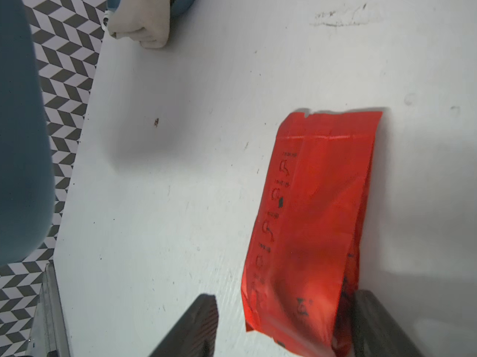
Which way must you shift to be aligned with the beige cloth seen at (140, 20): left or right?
left
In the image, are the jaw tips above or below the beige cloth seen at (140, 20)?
below
